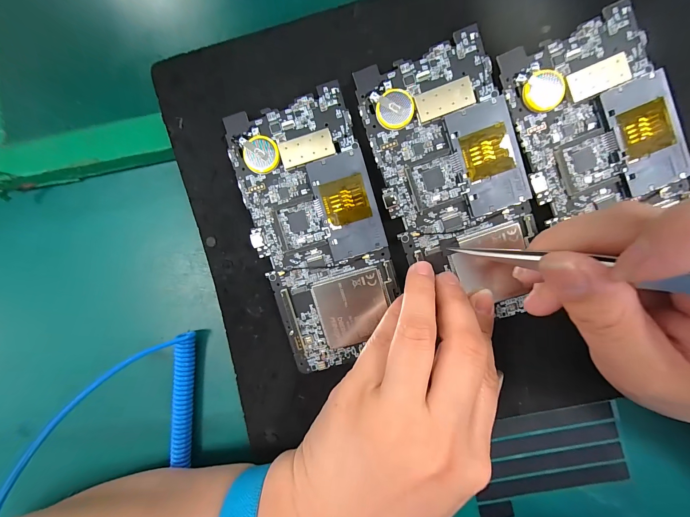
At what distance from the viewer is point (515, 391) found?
0.174 metres

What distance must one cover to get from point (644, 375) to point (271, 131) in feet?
0.649

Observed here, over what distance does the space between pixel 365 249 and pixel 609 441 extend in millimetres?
189

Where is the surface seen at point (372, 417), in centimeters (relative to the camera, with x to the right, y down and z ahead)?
(1.2, 6.7, 12.3)

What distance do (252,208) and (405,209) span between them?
0.293 feet

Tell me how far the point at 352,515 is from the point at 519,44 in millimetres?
238

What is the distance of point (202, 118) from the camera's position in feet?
0.555

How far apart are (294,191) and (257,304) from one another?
0.246 ft

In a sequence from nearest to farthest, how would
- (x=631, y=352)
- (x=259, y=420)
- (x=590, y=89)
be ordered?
(x=631, y=352) → (x=590, y=89) → (x=259, y=420)

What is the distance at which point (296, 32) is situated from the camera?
0.163 m

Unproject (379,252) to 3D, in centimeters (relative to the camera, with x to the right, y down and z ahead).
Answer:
(2.0, -0.3, 17.1)

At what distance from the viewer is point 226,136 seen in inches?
6.52

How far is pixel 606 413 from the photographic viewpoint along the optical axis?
0.583 ft

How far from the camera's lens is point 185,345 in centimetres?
18.9

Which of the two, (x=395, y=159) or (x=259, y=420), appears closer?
(x=395, y=159)

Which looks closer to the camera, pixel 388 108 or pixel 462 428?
pixel 462 428

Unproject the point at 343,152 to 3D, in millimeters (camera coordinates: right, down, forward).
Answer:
(-1, -59, 162)

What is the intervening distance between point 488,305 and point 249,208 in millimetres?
146

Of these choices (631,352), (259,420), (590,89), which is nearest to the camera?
(631,352)

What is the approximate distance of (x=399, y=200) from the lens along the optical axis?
6.55 inches

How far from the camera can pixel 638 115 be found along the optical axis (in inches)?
5.90

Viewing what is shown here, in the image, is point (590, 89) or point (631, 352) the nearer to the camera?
point (631, 352)

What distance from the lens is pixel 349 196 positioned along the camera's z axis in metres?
0.165
